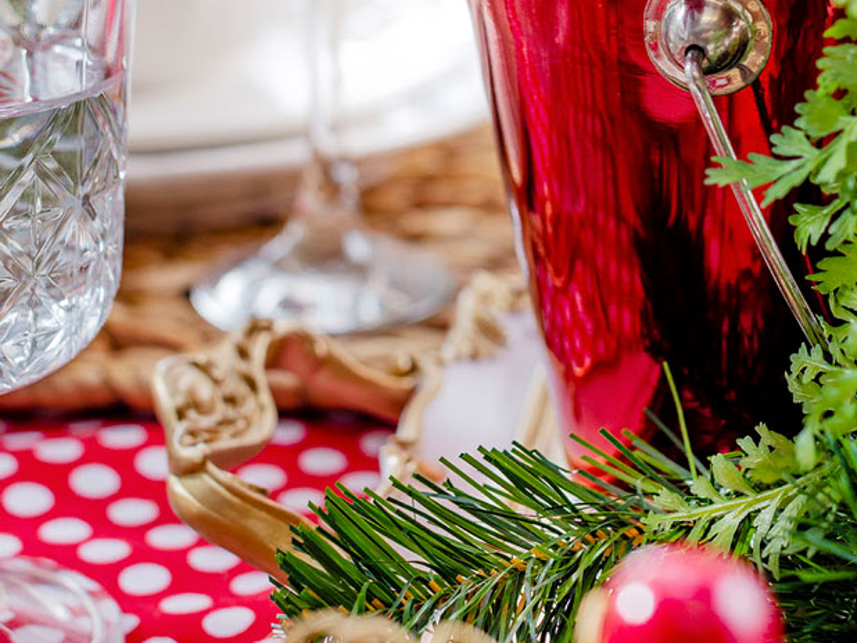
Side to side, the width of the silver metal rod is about 3 mm.
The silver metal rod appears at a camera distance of 517 mm.
